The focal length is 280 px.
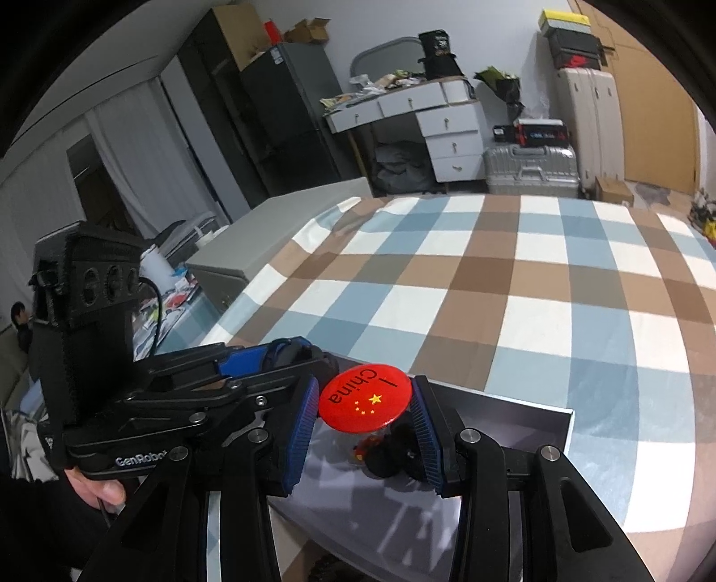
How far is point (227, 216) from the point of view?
282.5cm

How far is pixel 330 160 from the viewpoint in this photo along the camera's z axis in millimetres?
1724

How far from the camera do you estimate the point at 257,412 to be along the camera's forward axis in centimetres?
11.3

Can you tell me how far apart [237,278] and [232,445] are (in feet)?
1.350

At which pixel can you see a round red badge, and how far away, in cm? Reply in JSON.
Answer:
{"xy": [365, 405], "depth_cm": 10.7}

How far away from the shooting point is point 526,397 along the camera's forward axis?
163 mm

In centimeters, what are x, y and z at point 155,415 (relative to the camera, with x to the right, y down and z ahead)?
(-8.9, 4.5, 8.6)

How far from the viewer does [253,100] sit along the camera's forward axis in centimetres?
154.2

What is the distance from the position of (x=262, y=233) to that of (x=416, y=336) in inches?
16.18

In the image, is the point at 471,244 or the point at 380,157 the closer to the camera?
the point at 471,244

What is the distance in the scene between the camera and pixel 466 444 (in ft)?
0.232

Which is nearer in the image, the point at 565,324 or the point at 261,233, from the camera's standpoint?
the point at 565,324

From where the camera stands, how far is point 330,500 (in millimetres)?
154

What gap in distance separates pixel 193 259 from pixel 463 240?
660mm

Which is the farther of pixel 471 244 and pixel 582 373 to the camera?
pixel 471 244

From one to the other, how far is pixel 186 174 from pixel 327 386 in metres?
3.503

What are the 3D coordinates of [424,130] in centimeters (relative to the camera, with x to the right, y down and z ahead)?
(34.2, -103.4, 131.3)

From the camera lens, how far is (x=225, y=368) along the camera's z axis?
15.0cm
